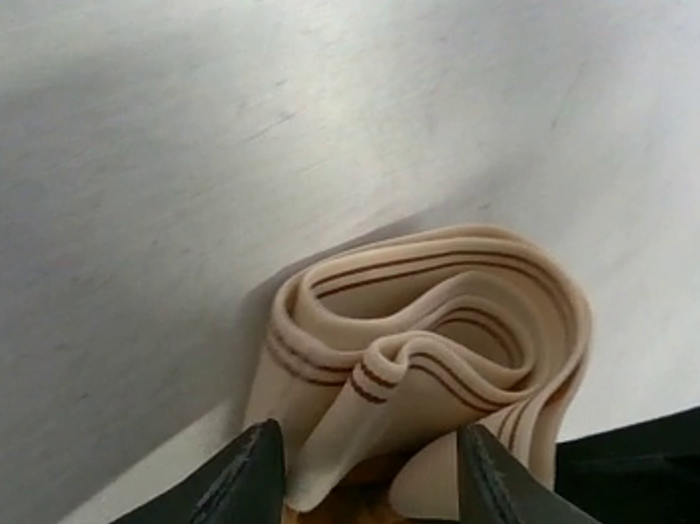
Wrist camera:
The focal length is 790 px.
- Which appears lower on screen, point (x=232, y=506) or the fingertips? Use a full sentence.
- Point (x=232, y=506) is lower in the image.
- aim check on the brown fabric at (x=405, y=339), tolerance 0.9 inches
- Yes
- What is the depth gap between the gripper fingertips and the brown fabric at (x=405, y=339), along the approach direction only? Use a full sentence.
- Counting only the direction the gripper points, the brown fabric at (x=405, y=339) is ahead of the jaw tips by 1.8 centimetres.
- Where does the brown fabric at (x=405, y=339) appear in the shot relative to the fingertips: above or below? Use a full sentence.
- In the shot, the brown fabric at (x=405, y=339) is above the fingertips.
